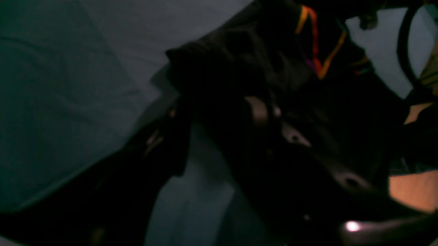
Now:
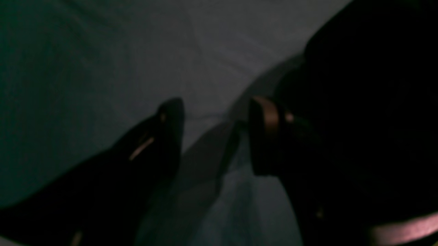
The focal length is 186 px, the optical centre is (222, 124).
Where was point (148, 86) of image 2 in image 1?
[77, 82]
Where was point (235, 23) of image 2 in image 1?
[133, 36]
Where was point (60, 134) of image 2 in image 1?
[18, 121]
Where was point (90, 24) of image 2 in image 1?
[35, 53]
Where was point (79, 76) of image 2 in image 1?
[30, 83]
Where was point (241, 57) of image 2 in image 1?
[141, 54]
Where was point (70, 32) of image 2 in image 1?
[22, 60]
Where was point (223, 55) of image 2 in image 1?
[128, 55]
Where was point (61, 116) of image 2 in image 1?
[18, 109]
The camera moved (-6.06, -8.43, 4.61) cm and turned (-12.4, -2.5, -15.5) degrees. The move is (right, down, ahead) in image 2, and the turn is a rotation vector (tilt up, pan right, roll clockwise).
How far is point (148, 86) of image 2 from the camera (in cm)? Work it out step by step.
Match in image 1: (77, 82)
Lens distortion: small
Corrected for the turn = (77, 82) rotated by (12.4, 2.5, 15.5) degrees = (99, -1)
Shift in y = -1 - 86 = -87 px
Pixels from centre = -1 - 124 = -125 px
Depth = (focal length · move down - pixels from centre · move ahead) / shift = (186 · (-8.43) - (-125) · 4.61) / (-87) = (-1567.98 - (-576.25)) / (-87) = -991.73 / (-87) = 11.4 cm
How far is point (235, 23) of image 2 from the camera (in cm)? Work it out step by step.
Match in image 1: (133, 36)
Lens distortion: small
Corrected for the turn = (133, 36) rotated by (12.4, 2.5, 15.5) degrees = (166, -41)
Shift in x = 166 - 235 = -69 px
Pixels from centre = 166 - 222 = -56 px
Depth = (focal length · move right - pixels from centre · move ahead) / shift = (186 · (-6.06) - (-56) · 4.61) / (-69) = (-1127.16 - (-258.16)) / (-69) = -869 / (-69) = 12.6 cm
